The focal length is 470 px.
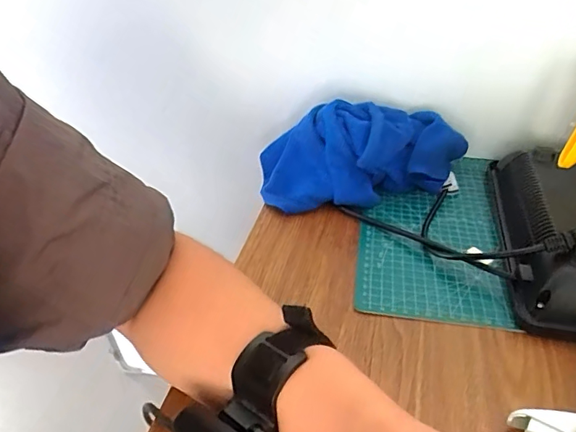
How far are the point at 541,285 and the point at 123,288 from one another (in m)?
0.326

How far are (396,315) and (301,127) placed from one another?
23.9cm

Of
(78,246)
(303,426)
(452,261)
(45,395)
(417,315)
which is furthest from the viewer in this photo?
(45,395)

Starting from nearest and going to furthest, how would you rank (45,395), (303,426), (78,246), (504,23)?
1. (303,426)
2. (78,246)
3. (504,23)
4. (45,395)

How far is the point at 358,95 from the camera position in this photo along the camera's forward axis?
1.893 ft

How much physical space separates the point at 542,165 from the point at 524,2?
262mm

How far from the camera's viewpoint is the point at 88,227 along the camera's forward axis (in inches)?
10.97

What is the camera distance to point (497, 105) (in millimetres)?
507

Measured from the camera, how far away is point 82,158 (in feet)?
0.949

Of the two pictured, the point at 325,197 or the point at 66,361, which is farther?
the point at 66,361

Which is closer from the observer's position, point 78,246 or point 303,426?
point 303,426

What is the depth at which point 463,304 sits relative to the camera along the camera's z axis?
405 millimetres

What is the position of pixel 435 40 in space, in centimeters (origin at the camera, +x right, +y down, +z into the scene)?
(13.0, -15.4, 40.1)

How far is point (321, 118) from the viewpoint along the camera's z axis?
1.669 ft

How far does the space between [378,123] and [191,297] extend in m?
0.293

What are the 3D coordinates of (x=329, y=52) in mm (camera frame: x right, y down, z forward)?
(45, -177, 504)

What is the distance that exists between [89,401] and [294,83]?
956 millimetres

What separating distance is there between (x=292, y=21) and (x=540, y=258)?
1.075 feet

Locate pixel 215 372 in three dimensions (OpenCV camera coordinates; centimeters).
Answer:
(-4.3, 9.5, 29.4)

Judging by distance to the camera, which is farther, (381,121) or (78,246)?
(381,121)

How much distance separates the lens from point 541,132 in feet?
1.802

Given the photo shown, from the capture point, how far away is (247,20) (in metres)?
0.507

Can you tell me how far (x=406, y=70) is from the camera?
1.584 ft
